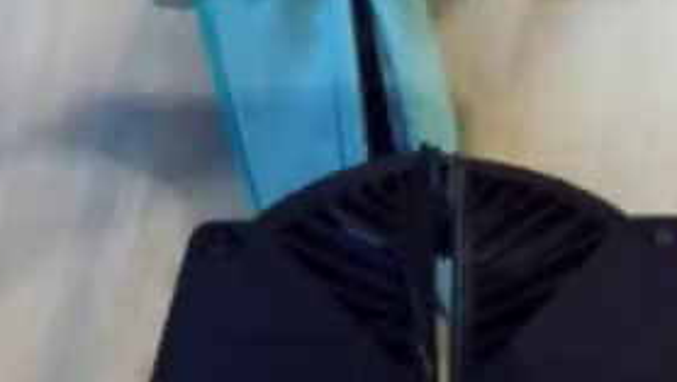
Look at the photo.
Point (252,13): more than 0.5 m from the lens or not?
no
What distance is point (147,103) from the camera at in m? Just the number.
0.369
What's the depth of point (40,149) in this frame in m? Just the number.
0.367
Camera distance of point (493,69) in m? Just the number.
0.383
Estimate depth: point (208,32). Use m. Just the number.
0.340
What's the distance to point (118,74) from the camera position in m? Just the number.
0.367
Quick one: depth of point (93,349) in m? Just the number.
0.378
